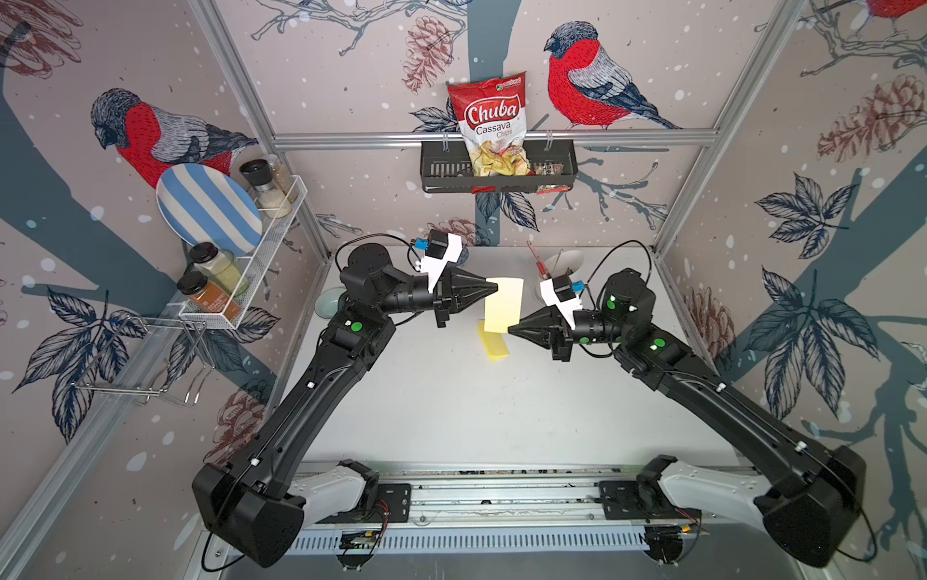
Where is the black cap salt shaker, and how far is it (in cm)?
(275, 206), 84.7 cm
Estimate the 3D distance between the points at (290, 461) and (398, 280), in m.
0.280
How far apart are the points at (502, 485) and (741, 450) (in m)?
0.498
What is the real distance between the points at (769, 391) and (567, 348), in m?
0.621
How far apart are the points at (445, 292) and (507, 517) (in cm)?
54.2
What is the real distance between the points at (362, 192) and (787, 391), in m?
1.213
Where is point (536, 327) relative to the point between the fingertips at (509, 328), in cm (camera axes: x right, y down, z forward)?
4.2, -0.5, -3.0
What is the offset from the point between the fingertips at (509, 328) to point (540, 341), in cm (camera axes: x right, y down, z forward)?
5.4, 2.3, -0.4
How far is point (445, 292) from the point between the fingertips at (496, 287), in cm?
9.1
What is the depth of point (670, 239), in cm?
121.3
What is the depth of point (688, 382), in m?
0.486
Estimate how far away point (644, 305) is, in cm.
50.8
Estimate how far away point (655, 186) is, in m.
1.120
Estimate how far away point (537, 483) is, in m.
0.789
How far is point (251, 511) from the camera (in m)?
0.367
